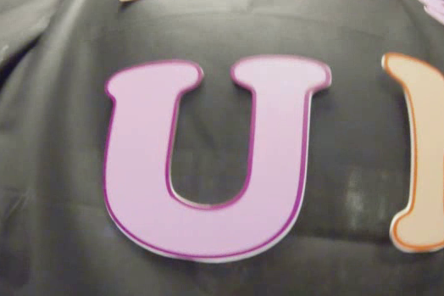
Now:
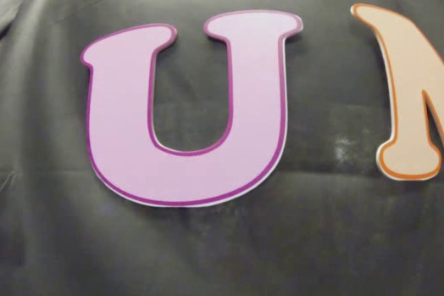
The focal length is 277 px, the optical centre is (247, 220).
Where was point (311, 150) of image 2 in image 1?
[326, 216]
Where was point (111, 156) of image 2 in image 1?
[125, 199]
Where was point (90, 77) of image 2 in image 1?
[112, 111]
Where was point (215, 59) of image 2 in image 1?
[240, 108]
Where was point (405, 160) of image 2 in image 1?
[418, 232]
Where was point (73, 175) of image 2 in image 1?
[86, 211]
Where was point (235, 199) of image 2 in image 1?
[246, 259]
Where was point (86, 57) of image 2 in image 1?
[110, 87]
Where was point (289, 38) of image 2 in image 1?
[316, 93]
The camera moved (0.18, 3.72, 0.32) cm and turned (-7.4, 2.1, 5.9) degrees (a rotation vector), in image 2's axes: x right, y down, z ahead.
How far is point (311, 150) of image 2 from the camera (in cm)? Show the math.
In image 1: (326, 216)
Lens distortion: too large to triangulate
Depth ≈ 30.9 cm
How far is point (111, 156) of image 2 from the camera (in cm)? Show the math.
In image 1: (125, 199)
Lens distortion: too large to triangulate
Depth ≈ 32.4 cm
